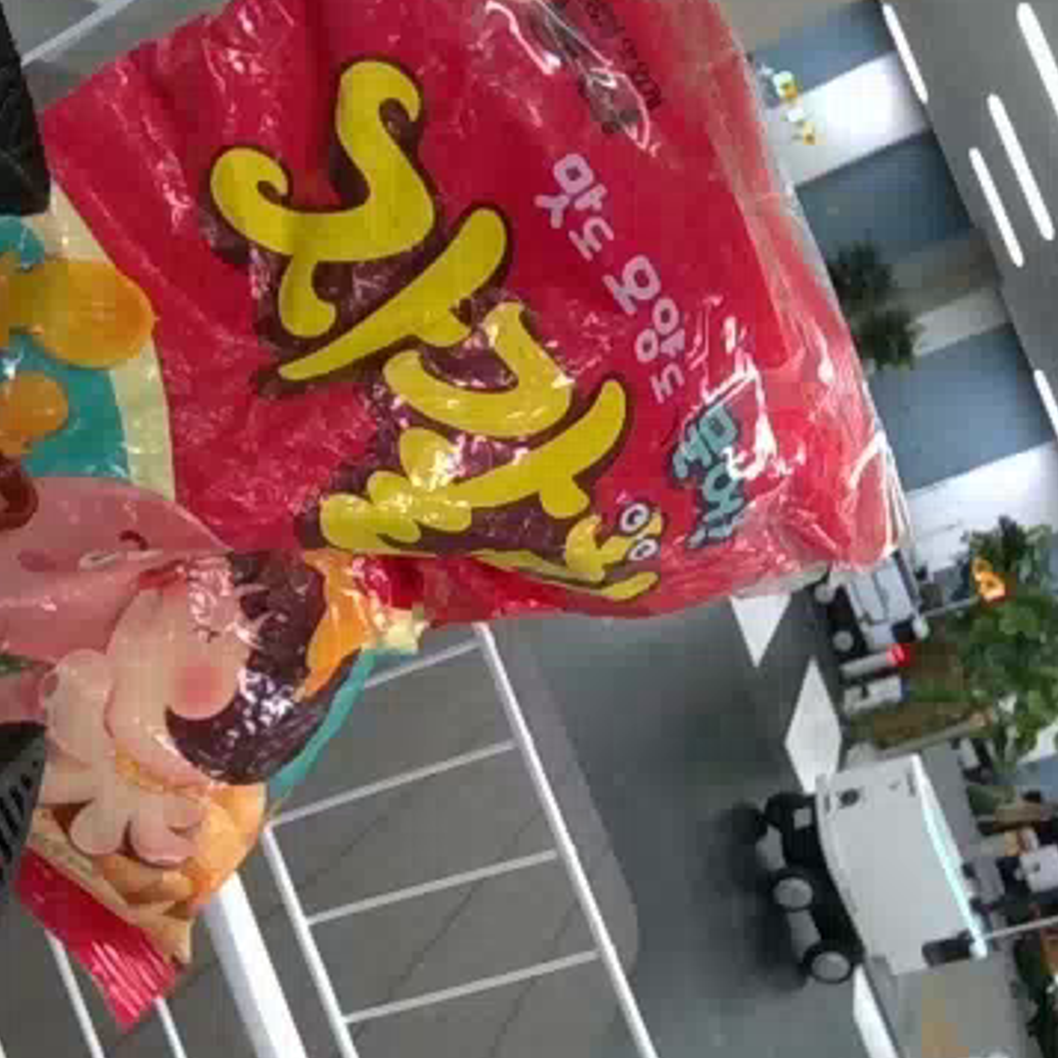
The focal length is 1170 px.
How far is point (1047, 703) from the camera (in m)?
7.578
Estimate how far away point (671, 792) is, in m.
4.001
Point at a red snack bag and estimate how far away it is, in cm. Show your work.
Position in the image: (457, 226)
Opposite edges: (160, 361), (759, 127)
Span in the image = √((759 − 160)² + (361 − 127)²) = 643 px
Real span ≈ 11.1 cm
Distance from the camera = focal length × real span ÷ span in the image = 1170 × 11.1 ÷ 643 = 20.2 cm
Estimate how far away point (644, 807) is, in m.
3.705
